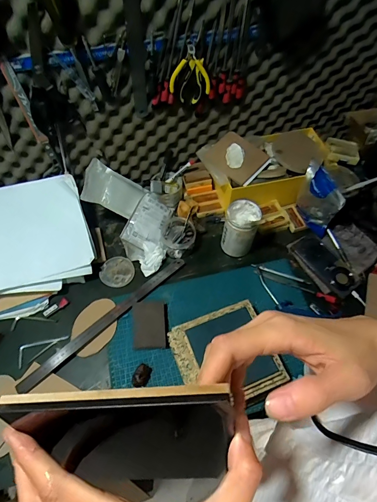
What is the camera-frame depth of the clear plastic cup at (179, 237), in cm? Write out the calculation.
Opposite edges: (178, 216), (178, 258)
True size across the view: about 10.1 cm
Size in pixels = 258 - 216 = 42 px
Focal length: about 320 px
Distance = focal length * true size / size in pixels = 320 * 10.1 / 42 = 77.0 cm
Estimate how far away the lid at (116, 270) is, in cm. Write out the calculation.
Opposite edges: (99, 272), (135, 272)
True size across the view: about 8.5 cm
Size in pixels = 135 - 99 = 36 px
Distance = focal length * true size / size in pixels = 320 * 8.5 / 36 = 75.6 cm
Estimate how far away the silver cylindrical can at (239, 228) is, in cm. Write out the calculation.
Opposite edges: (248, 200), (228, 256)
True size across the view: about 13.8 cm
Size in pixels = sqrt((248 - 228)^2 + (256 - 200)^2) = 59 px
Distance = focal length * true size / size in pixels = 320 * 13.8 / 59 = 74.8 cm
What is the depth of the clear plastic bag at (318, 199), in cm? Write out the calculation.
Opposite edges: (312, 161), (322, 237)
True size across the view: about 18.7 cm
Size in pixels = sqrt((322 - 312)^2 + (237 - 161)^2) = 77 px
Distance = focal length * true size / size in pixels = 320 * 18.7 / 77 = 77.7 cm
